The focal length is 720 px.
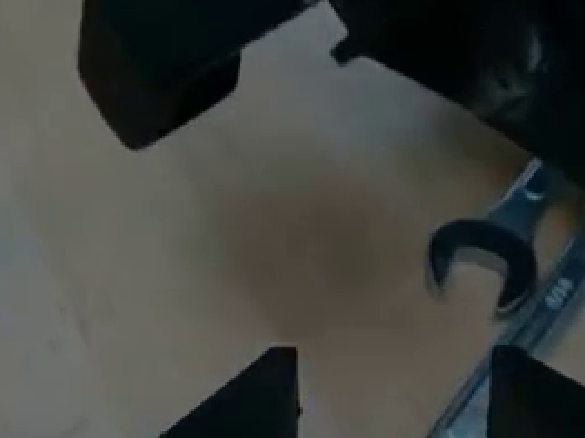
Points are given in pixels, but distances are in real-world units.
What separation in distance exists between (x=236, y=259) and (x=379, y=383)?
5.0cm

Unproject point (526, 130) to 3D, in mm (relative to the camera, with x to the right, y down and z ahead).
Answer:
(60, -23, 186)

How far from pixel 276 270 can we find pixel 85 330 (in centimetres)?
5.0

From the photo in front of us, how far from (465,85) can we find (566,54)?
2.6 centimetres

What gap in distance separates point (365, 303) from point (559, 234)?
6.0 centimetres

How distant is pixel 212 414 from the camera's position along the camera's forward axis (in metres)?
0.08

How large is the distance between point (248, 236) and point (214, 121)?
45 mm

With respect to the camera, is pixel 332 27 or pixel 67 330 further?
pixel 332 27

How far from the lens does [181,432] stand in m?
0.08

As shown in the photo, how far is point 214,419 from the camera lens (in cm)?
7.9

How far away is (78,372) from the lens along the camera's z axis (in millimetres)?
172

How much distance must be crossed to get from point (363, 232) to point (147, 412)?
74 mm

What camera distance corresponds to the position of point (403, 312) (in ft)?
0.60

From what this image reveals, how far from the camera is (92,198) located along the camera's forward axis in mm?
205

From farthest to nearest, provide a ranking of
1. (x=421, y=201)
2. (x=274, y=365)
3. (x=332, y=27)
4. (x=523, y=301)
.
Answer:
(x=332, y=27) → (x=421, y=201) → (x=523, y=301) → (x=274, y=365)

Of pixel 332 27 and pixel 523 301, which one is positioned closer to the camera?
pixel 523 301

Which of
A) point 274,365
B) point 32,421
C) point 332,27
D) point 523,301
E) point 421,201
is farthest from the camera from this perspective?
point 332,27

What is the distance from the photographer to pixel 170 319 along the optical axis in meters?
0.18

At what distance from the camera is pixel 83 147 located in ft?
0.71

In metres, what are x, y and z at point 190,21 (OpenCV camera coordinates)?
(-0.018, -0.034, 0.128)

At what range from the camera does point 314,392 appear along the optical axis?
6.69 inches

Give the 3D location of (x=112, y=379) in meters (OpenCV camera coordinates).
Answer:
(-0.042, 0.038, 0.171)

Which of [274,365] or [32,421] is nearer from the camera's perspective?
[274,365]
